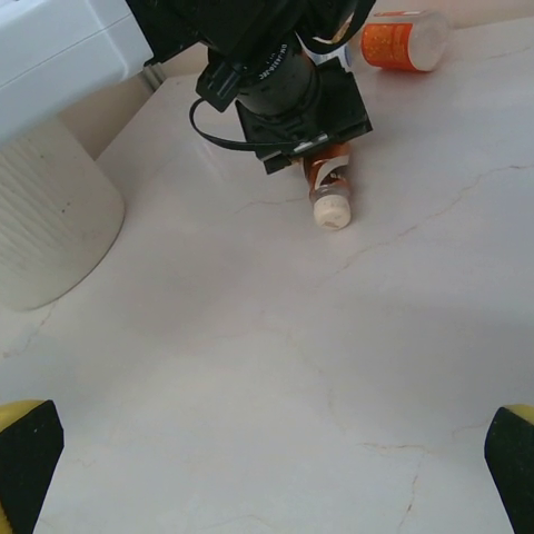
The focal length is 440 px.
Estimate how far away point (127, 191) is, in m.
0.637
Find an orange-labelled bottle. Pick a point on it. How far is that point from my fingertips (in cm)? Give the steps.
Where the fingertips would meet: pixel (273, 423), depth ≈ 9.4 cm
Orange-labelled bottle: pixel (403, 38), depth ≈ 45.5 cm
Forward = object depth - fingertip depth = 45.5 - 9.4 = 36.1 cm
Right of the fingertips ≈ 14.2 cm
Down from the fingertips ≈ -27.4 cm
Distance = √(forward² + right² + down²) = √(36.1² + 14.2² + (-27.4)²) = 47.5 cm
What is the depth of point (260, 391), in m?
0.340
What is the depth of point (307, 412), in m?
0.313
